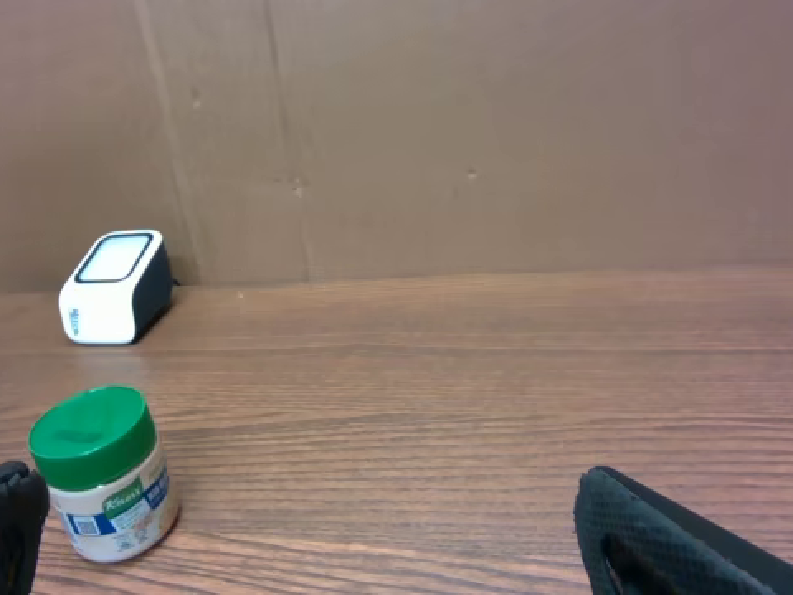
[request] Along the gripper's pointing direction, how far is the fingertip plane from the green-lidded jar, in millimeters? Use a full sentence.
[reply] Counting only the direction the gripper points, the green-lidded jar is ahead of the jaw tips by 159 mm.
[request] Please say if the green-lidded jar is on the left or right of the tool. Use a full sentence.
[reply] The side of the gripper that the green-lidded jar is on is the left.
